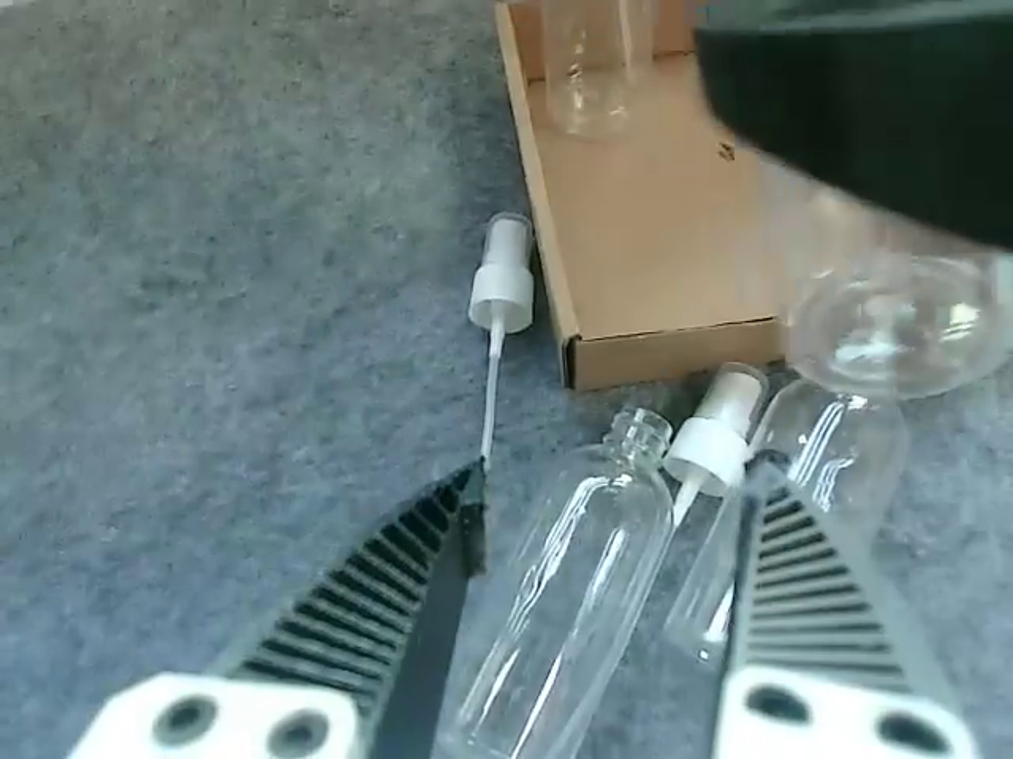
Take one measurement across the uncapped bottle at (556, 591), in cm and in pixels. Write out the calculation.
True size ≈ 4.2 cm
Endpoints: (508, 569), (632, 626)
Size in pixels = √((632 - 508)² + (626 - 569)²) = 136 px
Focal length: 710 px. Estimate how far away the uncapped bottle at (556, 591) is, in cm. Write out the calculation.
Distance from the camera = focal length × true size / size in pixels = 710 × 4.2 / 136 = 21.9 cm
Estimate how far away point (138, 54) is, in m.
0.338
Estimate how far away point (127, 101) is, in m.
0.327
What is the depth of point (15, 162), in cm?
31.9
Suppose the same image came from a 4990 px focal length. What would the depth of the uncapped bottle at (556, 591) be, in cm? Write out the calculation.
Distance from the camera = focal length × true size / size in pixels = 4990 × 4.2 / 136 = 154.1 cm
